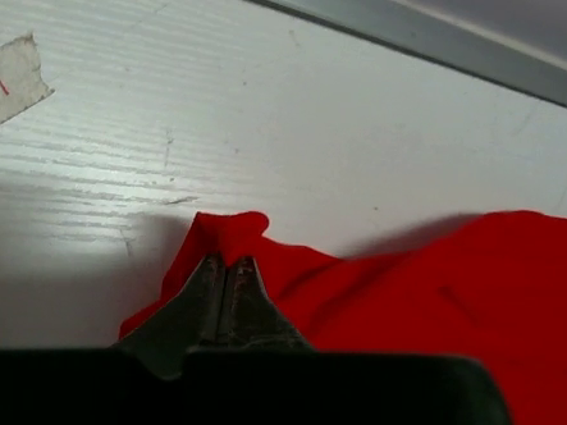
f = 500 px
> For this image, is point (557, 347) less than 400 mm away from the camera? Reply YES or NO.
YES
> Is point (256, 151) set back farther from the camera than point (556, 312)? Reply YES or NO.
NO
> distance camera point (439, 311)
Answer in mm. Roughly is fine.
Close to 230 mm.
> I'd like the distance from the camera to point (513, 312). Answer in mm. Roughly is fine.
Maybe 254 mm.
> In this picture, how far from the camera is point (296, 319) in mm? Roughly is fine.
Point (296, 319) sits about 196 mm away.
> Depth of point (280, 179) from the viewer in mm? Roughly is fine.
Looks like 204 mm.
